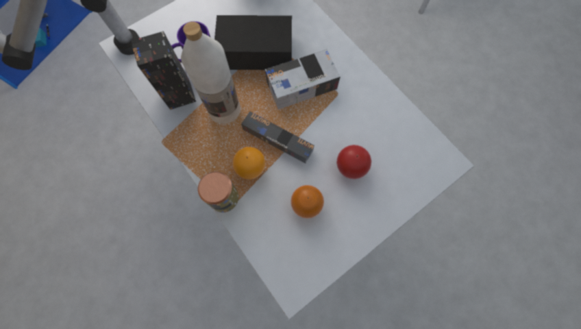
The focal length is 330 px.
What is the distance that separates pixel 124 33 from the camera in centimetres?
88.4

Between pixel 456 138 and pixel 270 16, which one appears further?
pixel 456 138

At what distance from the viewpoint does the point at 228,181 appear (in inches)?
28.01

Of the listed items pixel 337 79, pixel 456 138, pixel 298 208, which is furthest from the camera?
pixel 456 138

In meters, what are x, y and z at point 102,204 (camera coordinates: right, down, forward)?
(-0.825, 0.176, 1.438)

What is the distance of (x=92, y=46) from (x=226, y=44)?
4.034 ft

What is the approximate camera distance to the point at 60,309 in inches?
51.48

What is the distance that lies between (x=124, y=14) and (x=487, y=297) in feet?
7.203

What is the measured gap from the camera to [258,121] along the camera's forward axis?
83.6cm

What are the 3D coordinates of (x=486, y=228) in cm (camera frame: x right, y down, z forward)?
(84.4, 27.5, 141.0)

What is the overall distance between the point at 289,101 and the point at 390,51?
105.7 cm

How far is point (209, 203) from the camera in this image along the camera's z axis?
70.1 centimetres

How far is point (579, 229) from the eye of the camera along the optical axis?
1.409m

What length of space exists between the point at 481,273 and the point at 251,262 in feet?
3.546

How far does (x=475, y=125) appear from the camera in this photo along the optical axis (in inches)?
61.41

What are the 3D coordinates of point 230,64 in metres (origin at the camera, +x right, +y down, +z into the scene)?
(-0.164, -0.275, 0.899)

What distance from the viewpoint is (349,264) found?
2.512 feet

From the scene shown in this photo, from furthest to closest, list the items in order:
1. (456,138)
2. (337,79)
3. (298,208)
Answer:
1. (456,138)
2. (337,79)
3. (298,208)

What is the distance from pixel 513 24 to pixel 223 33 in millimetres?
1668

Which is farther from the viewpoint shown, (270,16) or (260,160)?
(270,16)

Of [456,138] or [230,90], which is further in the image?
[456,138]

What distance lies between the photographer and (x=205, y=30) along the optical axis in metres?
0.862

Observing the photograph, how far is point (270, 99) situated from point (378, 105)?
296 mm
